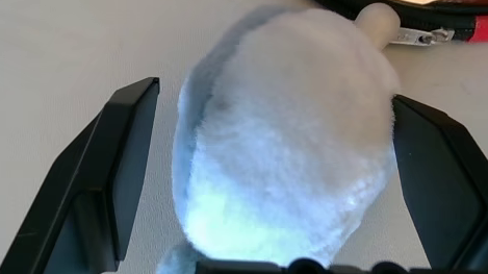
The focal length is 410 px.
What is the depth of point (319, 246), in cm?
11.4
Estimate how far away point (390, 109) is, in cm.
12.3
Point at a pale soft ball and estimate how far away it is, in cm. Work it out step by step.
Position in the image: (285, 135)
Endpoints: (173, 150), (394, 162)
Apparent span = √((394 - 173)² + (162 - 150)²) = 221 px
Physical span ≈ 6.6 cm
Depth = focal length · physical span / apparent span = 410 · 6.6 / 221 = 12.2 cm
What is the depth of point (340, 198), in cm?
11.4
